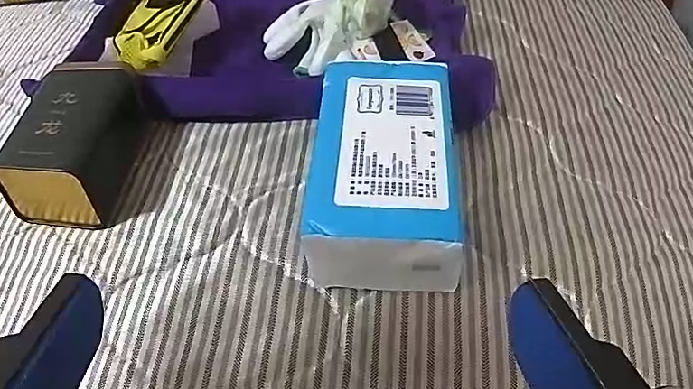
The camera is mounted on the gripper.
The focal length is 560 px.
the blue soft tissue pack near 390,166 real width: 92 mm
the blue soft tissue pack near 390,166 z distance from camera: 325 mm
